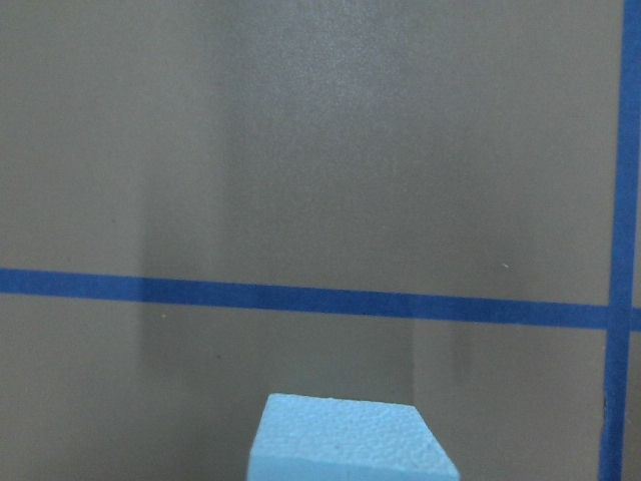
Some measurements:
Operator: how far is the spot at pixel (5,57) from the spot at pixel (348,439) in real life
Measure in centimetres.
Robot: 20.0 cm
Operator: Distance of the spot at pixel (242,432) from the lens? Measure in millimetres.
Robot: 189 mm
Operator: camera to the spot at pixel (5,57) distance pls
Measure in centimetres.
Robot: 18.9 cm
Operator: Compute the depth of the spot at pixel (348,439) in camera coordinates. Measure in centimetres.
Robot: 14.9 cm
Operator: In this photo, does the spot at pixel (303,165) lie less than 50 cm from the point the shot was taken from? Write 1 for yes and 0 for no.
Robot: 1
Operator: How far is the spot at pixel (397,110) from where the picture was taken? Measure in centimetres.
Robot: 19.3 cm
